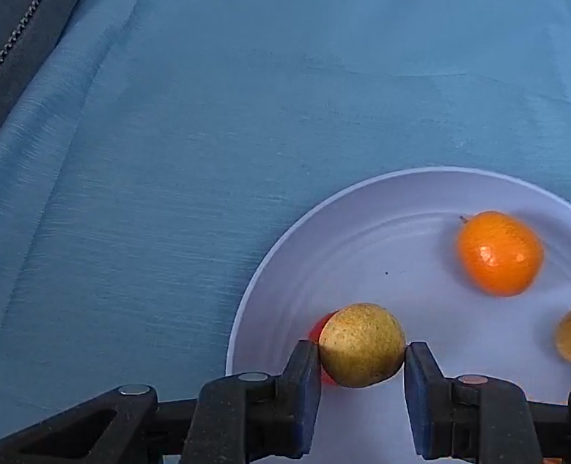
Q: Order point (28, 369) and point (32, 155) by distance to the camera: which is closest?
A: point (28, 369)
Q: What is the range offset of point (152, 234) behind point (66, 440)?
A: 17.4cm
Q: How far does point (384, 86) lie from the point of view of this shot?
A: 29.6cm
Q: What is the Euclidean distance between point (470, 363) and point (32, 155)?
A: 24.3cm
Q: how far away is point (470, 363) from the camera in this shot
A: 21.7cm
